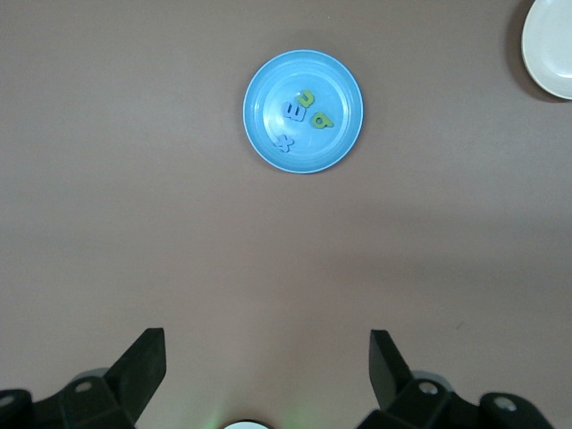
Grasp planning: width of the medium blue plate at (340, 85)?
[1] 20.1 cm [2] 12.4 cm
1
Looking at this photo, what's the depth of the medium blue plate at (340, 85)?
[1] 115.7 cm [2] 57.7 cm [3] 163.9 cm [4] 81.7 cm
2
